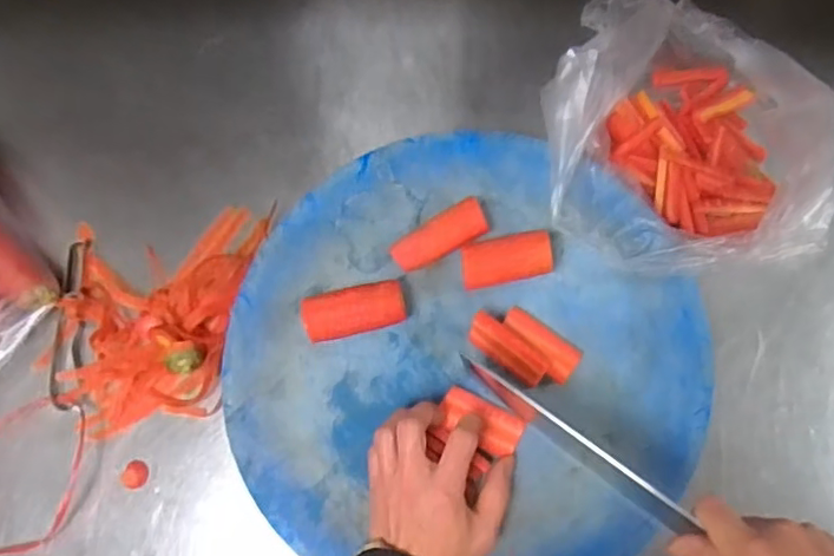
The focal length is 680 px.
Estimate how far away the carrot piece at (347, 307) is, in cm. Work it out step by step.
Edges: (302, 323), (404, 299)
Real size ~ 8.8 cm
Apparent size = sqrt((404 - 302)**2 + (323 - 299)**2) = 105 px
Distance from the camera = focal length * real size / apparent size = 680 * 8.8 / 105 = 57.0 cm
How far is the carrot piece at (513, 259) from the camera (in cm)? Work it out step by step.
Edges: (461, 270), (553, 250)
Real size ~ 8.1 cm
Apparent size = sqrt((553 - 461)**2 + (270 - 250)**2) = 94 px
Distance from the camera = focal length * real size / apparent size = 680 * 8.1 / 94 = 58.6 cm
